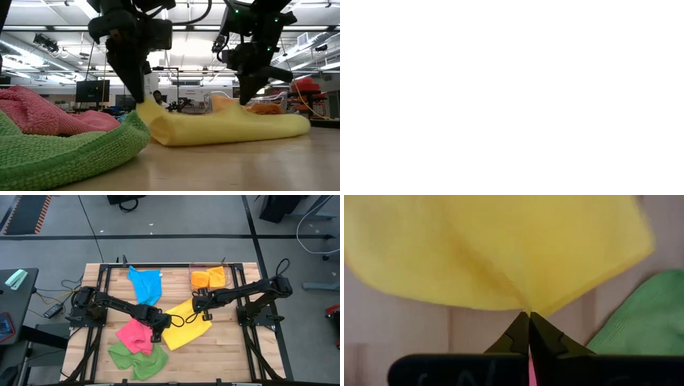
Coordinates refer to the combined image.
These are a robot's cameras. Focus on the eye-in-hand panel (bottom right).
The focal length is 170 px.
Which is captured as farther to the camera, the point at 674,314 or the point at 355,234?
the point at 674,314

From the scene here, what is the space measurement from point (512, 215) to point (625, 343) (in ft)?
0.51

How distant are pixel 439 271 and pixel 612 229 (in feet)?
0.52

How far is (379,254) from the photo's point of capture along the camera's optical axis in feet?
0.44

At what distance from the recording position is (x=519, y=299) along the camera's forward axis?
0.15 m

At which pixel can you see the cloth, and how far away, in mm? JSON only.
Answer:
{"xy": [498, 248], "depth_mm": 145}

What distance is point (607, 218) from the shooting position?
0.15 meters

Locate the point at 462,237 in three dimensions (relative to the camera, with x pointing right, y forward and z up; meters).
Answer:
(-0.043, 0.141, 0.045)

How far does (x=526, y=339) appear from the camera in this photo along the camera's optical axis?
0.228 ft

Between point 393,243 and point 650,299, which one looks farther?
point 650,299

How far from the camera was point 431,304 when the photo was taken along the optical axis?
146 millimetres

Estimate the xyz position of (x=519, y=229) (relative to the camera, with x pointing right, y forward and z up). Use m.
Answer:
(0.004, 0.146, 0.053)

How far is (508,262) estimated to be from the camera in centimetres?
14.6

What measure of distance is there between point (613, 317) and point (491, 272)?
0.12 metres

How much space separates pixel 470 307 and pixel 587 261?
0.11 meters

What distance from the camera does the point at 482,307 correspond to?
147mm

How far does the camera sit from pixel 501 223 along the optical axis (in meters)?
0.14
